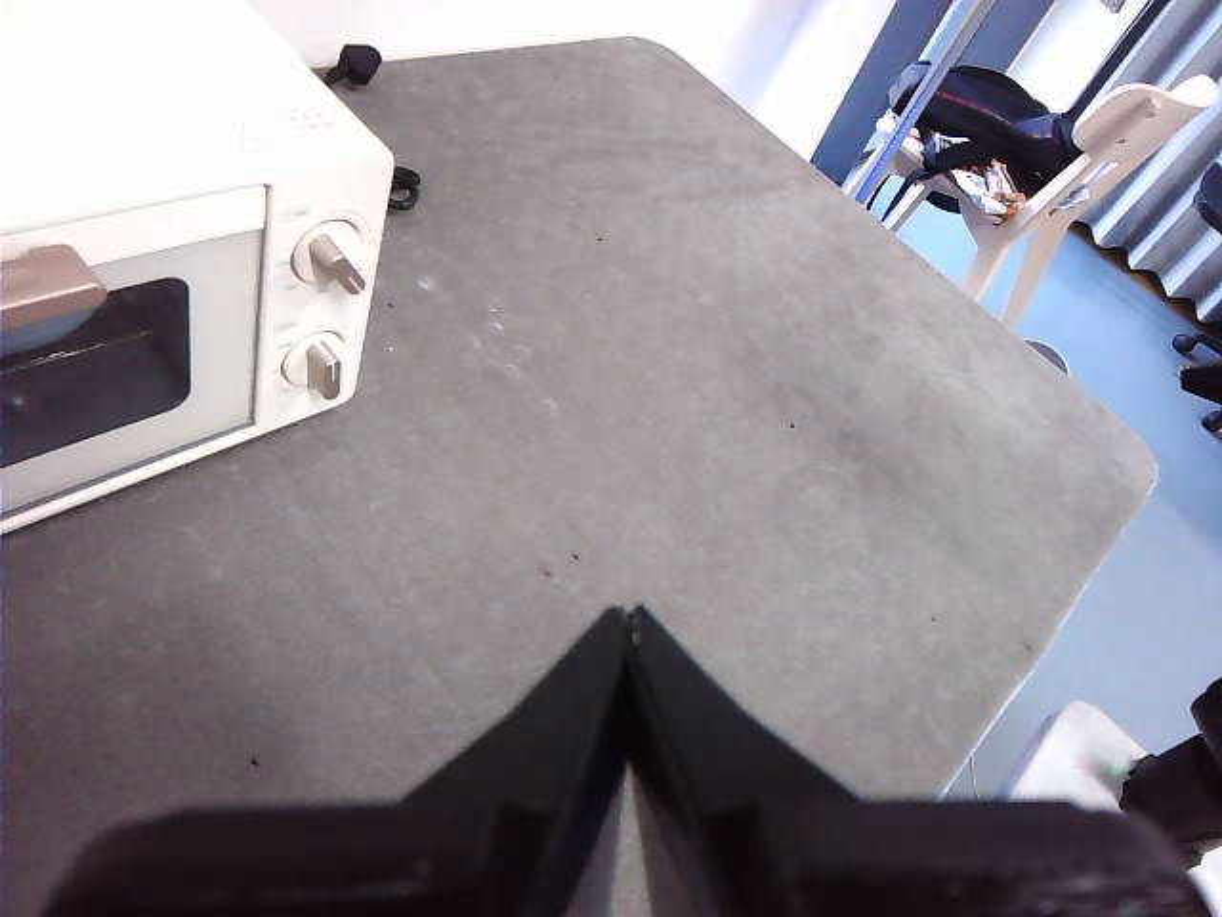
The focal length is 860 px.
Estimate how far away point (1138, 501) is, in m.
0.807
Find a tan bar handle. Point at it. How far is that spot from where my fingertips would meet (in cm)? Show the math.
Where the fingertips would meet: at (632, 668), depth ≈ 12.3 cm
Tan bar handle: at (48, 281), depth ≈ 31.2 cm
Forward = object depth - fingertip depth = 31.2 - 12.3 = 18.9 cm
Right of the fingertips ≈ -20.8 cm
Down from the fingertips ≈ -9.4 cm
Total distance = √(forward² + right² + down²) = √(18.9² + (-20.8)² + (-9.4)²) = 29.6 cm
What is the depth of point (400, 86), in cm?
82.5
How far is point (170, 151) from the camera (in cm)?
35.3
